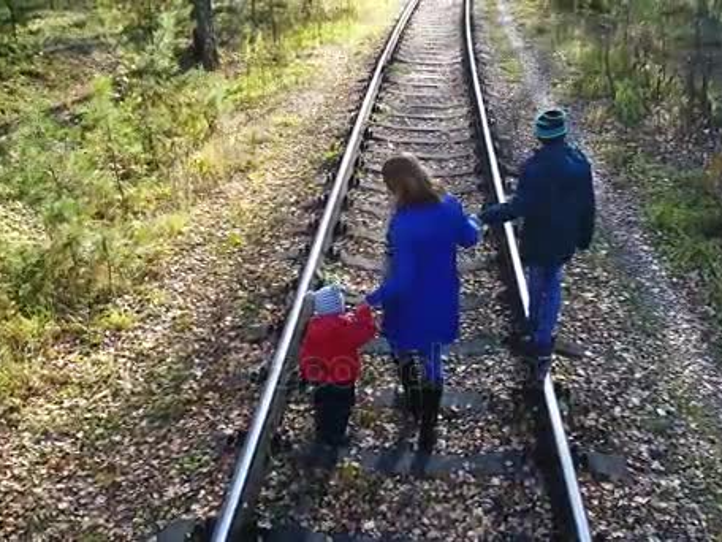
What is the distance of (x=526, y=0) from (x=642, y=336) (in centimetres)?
1765

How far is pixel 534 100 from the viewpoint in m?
11.9

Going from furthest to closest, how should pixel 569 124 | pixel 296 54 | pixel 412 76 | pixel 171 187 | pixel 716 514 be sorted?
pixel 296 54 > pixel 412 76 > pixel 569 124 > pixel 171 187 > pixel 716 514

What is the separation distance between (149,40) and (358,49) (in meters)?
3.89

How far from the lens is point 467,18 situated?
731 inches

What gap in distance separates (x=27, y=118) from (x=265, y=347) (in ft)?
17.4

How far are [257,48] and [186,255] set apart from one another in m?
8.67

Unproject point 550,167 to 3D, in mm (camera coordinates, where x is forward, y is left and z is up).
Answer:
(4750, -1068, 586)

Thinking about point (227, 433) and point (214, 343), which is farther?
point (214, 343)

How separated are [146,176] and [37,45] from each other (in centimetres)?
518

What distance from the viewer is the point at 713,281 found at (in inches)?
269

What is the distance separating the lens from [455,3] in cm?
2215

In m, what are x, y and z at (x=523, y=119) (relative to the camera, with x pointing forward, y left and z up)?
(10.96, -2.11, 1.97)

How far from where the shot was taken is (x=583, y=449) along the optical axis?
473 centimetres

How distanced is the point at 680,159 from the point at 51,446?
735 cm

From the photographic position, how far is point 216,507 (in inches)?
176

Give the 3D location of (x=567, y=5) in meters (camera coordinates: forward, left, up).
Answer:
(19.14, -4.70, 6.04)

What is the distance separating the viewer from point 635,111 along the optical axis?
36.2 feet

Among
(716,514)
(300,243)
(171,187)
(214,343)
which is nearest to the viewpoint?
(716,514)

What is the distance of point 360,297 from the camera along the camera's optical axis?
646cm

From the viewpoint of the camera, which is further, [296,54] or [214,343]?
[296,54]

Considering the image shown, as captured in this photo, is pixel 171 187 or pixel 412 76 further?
pixel 412 76

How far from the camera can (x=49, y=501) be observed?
4.81 metres
